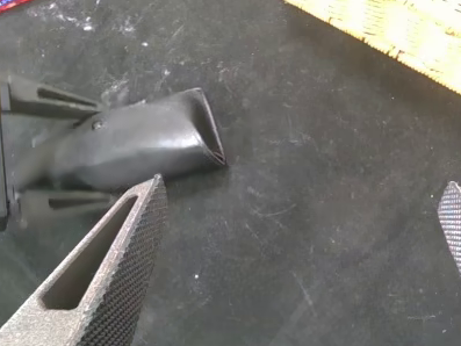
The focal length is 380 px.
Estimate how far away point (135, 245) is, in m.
0.110
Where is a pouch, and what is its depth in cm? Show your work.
Location: (138, 131)
Endpoints: (21, 171), (216, 126)
Span in pixels = √((216 - 21)² + (171 - 126)²) = 200 px
Actual span ≈ 16.0 cm
Distance = focal length × actual span / span in pixels = 380 × 16.0 / 200 = 30.4 cm
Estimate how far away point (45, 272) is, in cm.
31.5
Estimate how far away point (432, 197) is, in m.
0.265
